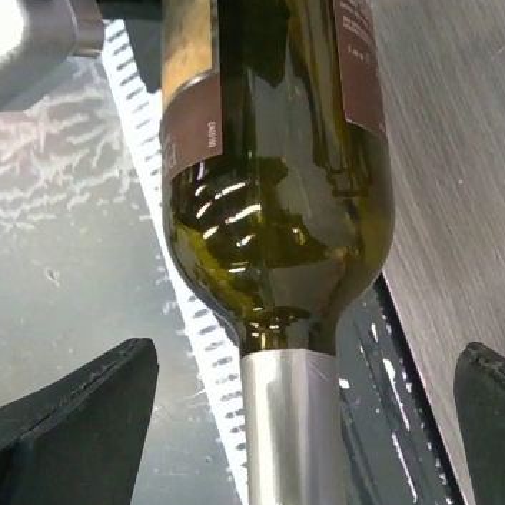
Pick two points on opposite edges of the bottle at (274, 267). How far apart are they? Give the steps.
Physical size ≈ 6.0 cm
Opposite edges: (179, 270), (382, 265)
Size in pixels = √((382 − 179)² + (270 − 265)²) = 203 px
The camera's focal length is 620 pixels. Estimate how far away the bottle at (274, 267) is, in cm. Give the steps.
Depth = focal length × physical size ÷ size in pixels = 620 × 6.0 ÷ 203 = 18.3 cm
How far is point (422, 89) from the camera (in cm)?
34.0
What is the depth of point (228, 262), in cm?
17.1
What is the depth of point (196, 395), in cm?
39.5
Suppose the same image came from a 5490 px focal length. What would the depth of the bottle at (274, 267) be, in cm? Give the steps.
Depth = focal length × physical size ÷ size in pixels = 5490 × 6.0 ÷ 203 = 162.3 cm
